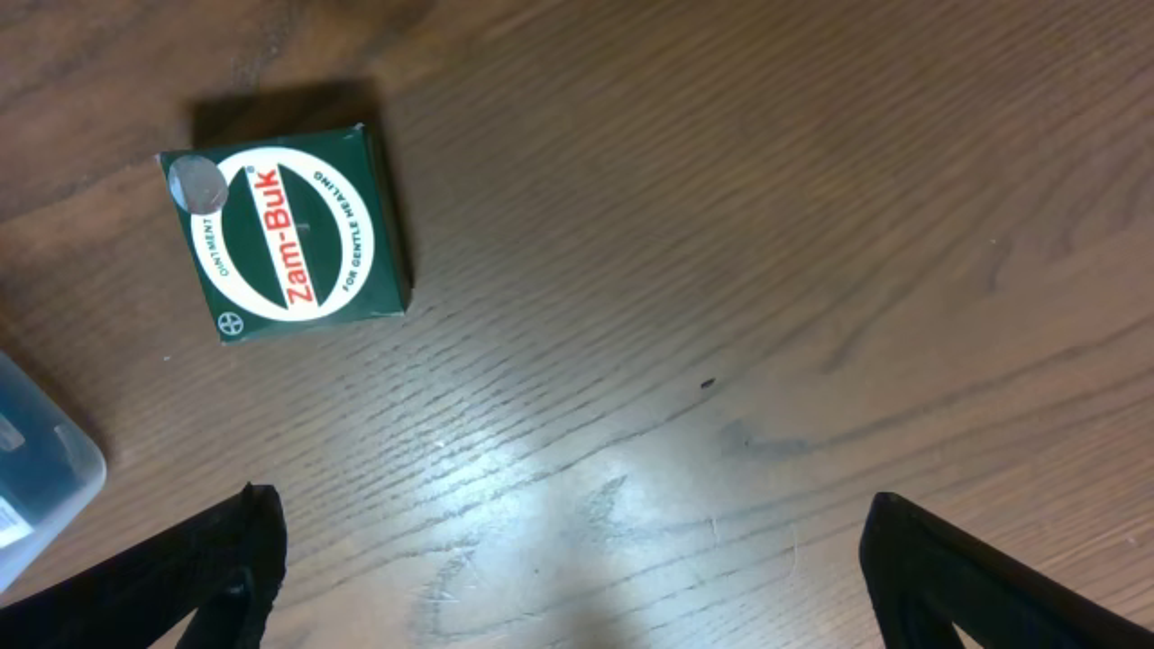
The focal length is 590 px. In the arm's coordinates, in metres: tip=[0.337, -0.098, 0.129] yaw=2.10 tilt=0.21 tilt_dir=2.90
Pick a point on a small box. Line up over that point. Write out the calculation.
Small box: at (294, 240)
Spot straight below the gripper: (519, 312)
Gap right in the image ≈ -0.071 m
Gap up in the image ≈ 0.032 m
Image right, in the arm's axes = (cos(yaw), sin(yaw)) = (cos(2.10), sin(2.10)) = (-0.505, 0.863)
Image up, in the arm's axes = (-sin(yaw), cos(yaw)) = (-0.863, -0.505)
Move = gap right × image right + gap up × image up = -0.071 × (-0.505, 0.863) + 0.032 × (-0.863, -0.505) = (0.008, -0.077) m
Goal = tip + move = (0.337, -0.098) + (0.008, -0.077) = (0.345, -0.175) m
Length of the move = √(0.008² + (-0.077)²) = 0.077 m
Lined up before the move (within 0.02 m)? 0.077 ≥ 0.02, so no
